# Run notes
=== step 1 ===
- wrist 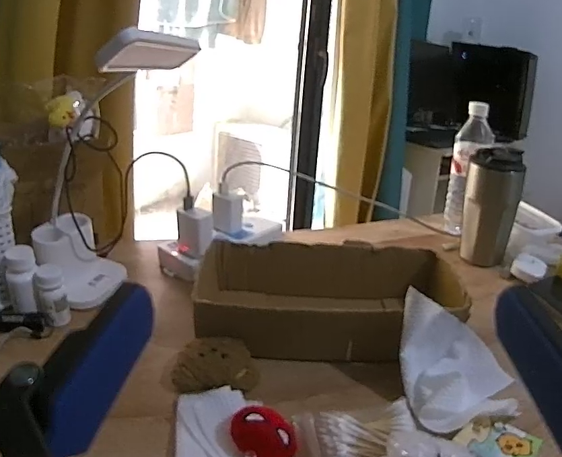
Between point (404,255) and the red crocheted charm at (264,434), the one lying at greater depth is point (404,255).
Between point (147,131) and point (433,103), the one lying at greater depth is point (147,131).
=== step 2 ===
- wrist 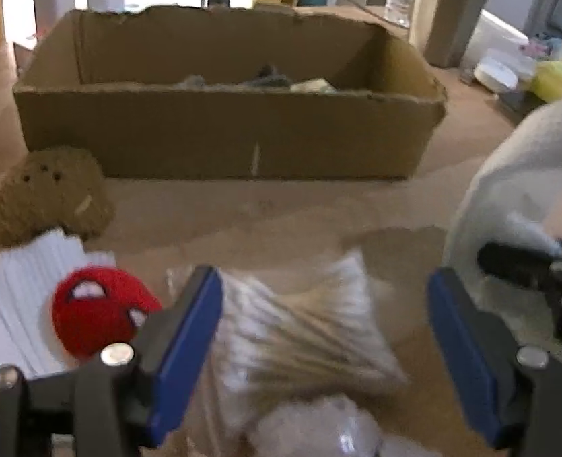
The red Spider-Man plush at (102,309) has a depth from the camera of fifteen centimetres.
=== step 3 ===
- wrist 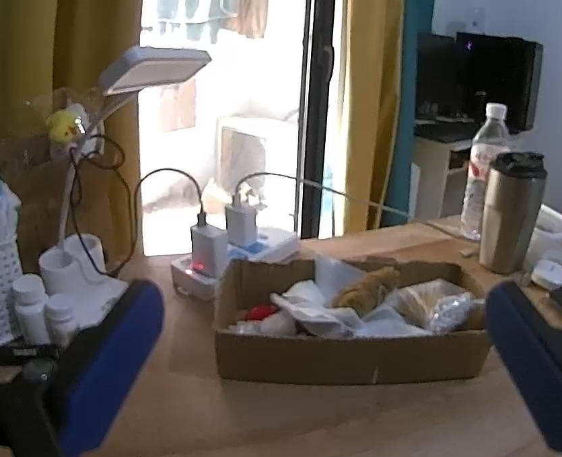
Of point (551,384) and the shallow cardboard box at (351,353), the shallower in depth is point (551,384).
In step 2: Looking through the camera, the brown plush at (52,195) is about nineteen centimetres away.
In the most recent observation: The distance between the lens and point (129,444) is twenty-nine centimetres.
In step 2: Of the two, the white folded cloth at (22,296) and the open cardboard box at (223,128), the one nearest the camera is the white folded cloth.
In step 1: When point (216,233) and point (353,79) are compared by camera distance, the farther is point (353,79).
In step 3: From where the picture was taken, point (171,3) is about one hundred sixty centimetres away.
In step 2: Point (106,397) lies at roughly seven centimetres from the camera.
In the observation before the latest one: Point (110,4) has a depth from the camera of thirty-six centimetres.
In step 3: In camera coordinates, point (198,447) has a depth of thirty centimetres.
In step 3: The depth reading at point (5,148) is forty-three centimetres.
